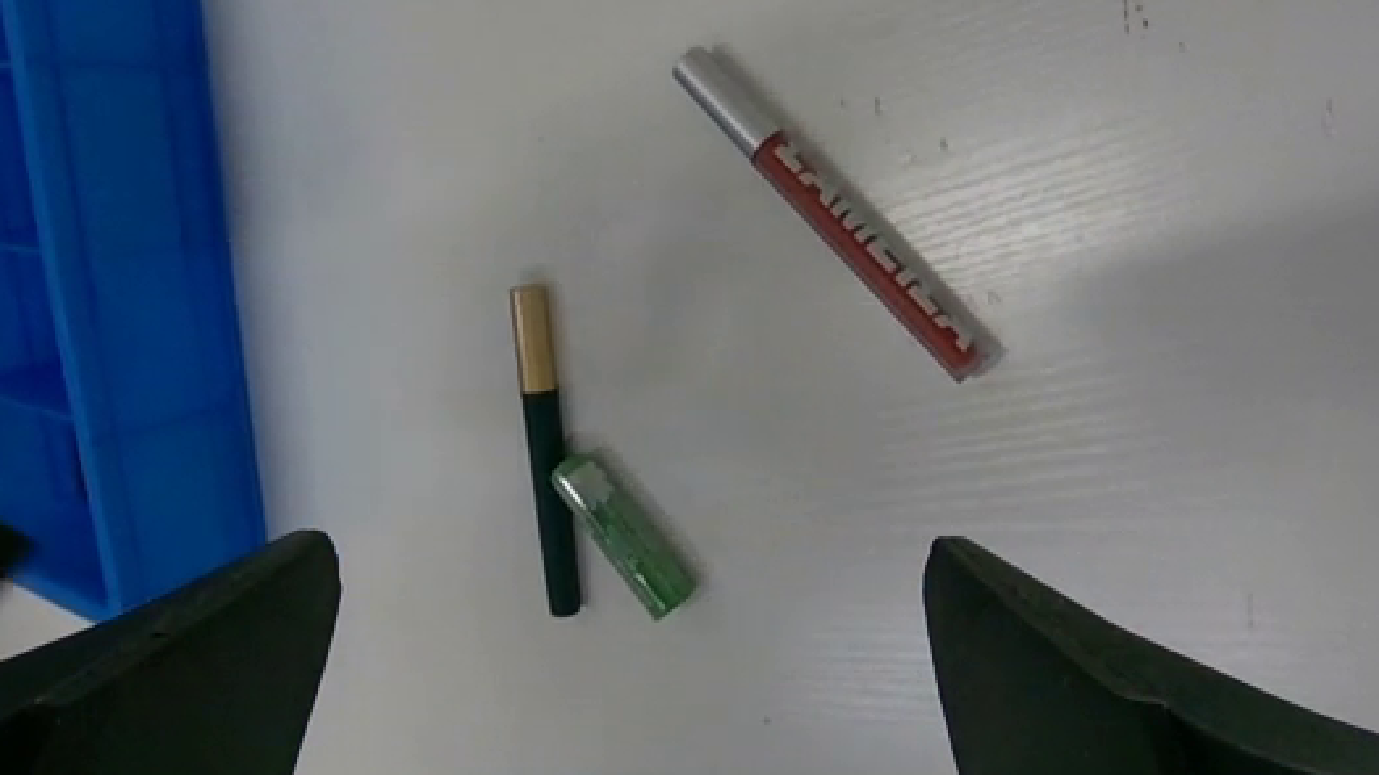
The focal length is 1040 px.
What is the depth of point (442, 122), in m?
0.398
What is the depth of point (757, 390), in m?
0.346
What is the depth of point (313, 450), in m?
0.494
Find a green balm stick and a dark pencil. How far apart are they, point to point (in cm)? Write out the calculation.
Green balm stick: pixel (623, 529), depth: about 37.9 cm
Dark pencil: pixel (529, 300), depth: about 38.4 cm
Gap in the image plane: about 9.1 cm
Depth gap = 38.4 - 37.9 = 0.5 cm
Total distance = sqrt(gap in the image plane^2 + depth gap^2) = sqrt(9.1^2 + 0.5^2) = 9.1 cm
